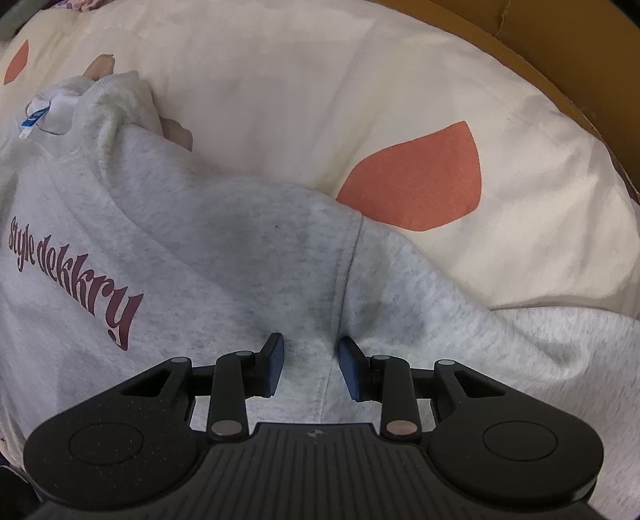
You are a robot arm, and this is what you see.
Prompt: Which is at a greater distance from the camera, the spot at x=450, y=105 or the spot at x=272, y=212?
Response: The spot at x=450, y=105 is further.

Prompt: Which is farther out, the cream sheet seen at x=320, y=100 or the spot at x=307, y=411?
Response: the cream sheet seen at x=320, y=100

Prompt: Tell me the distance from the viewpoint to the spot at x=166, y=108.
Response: Roughly 8.1 inches.

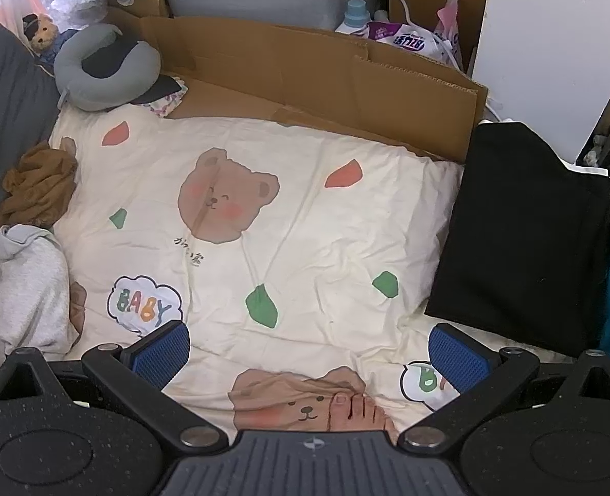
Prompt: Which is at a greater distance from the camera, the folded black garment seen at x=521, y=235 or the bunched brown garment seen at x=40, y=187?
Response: The bunched brown garment is further.

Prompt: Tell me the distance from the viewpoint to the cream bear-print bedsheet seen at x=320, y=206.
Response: Roughly 27.4 inches.

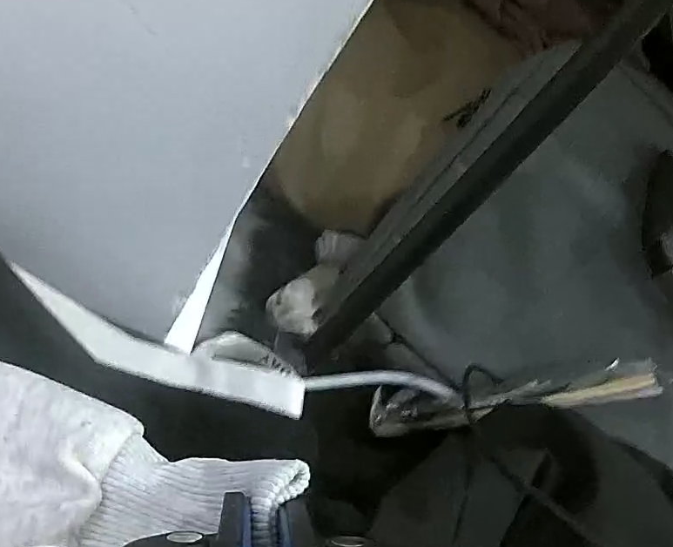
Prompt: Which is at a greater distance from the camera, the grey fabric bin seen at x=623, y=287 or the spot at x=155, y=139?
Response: The grey fabric bin seen at x=623, y=287 is further.

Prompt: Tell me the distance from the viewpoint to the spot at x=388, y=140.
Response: Roughly 18.4 inches.

